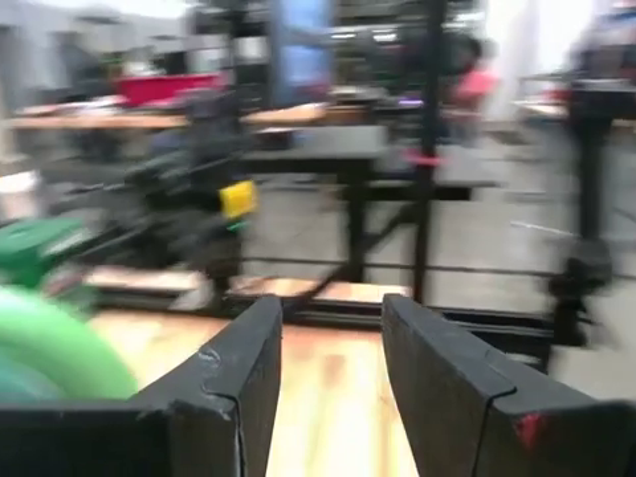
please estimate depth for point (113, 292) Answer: Roughly 90 centimetres
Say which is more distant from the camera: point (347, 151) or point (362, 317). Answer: Point (347, 151)
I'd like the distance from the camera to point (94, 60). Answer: Roughly 429 centimetres
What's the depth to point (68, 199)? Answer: Roughly 294 centimetres
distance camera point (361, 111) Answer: Roughly 355 centimetres
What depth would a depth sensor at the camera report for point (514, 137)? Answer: Roughly 507 centimetres
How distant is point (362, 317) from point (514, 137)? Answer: Roughly 497 centimetres
